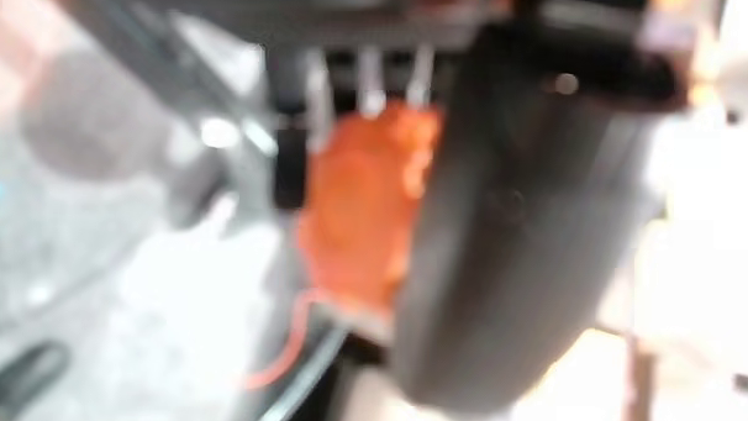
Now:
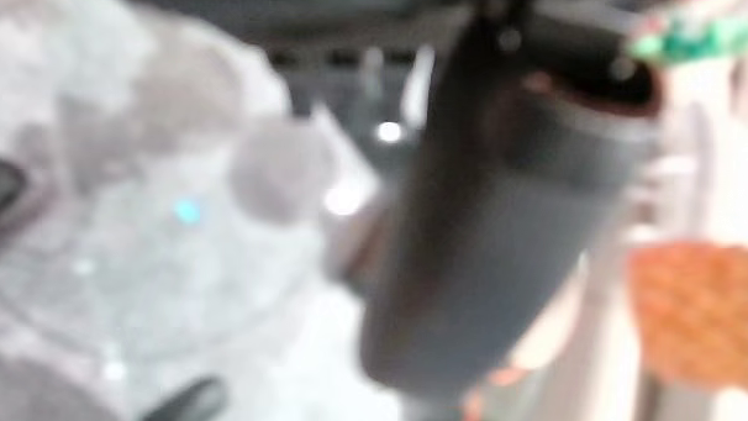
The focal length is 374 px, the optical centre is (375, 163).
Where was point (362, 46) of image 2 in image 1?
on the gripper
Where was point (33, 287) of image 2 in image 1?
out of view
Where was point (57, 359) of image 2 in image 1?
out of view
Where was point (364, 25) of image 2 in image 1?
on the gripper
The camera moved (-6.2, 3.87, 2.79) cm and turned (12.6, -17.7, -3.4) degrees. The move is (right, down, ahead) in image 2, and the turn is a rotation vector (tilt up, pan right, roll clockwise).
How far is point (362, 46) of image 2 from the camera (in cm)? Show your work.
Match in image 1: it moves with the camera, so can't triangulate
Depth by eye ~ 7.9 cm
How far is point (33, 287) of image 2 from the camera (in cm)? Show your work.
Match in image 1: out of view, so can't triangulate
Depth by eye ~ 45.6 cm
